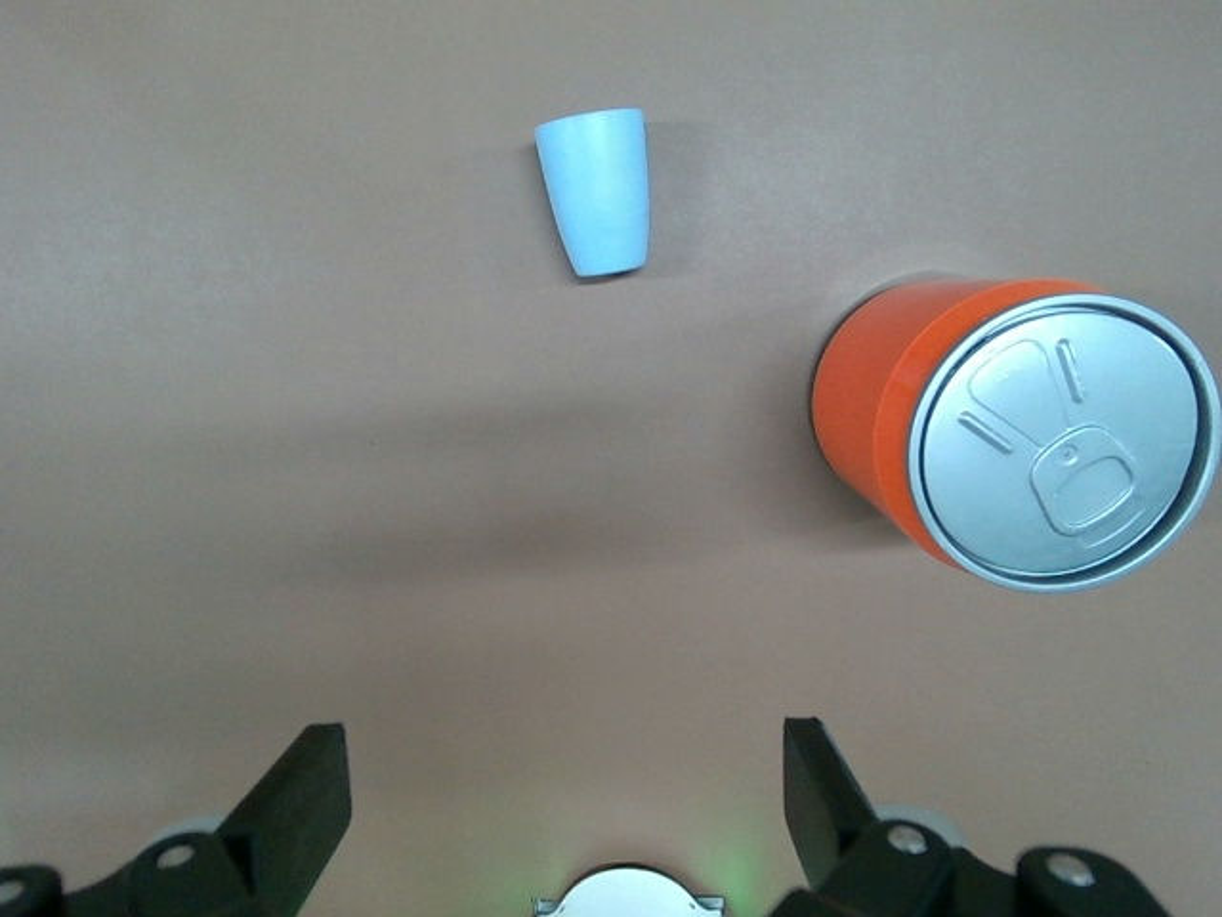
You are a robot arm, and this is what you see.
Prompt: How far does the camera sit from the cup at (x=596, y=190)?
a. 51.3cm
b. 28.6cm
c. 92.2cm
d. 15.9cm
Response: a.

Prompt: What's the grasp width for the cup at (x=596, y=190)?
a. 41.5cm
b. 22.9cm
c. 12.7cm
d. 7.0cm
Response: d.

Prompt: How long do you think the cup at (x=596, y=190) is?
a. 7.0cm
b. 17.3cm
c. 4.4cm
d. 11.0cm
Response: d.

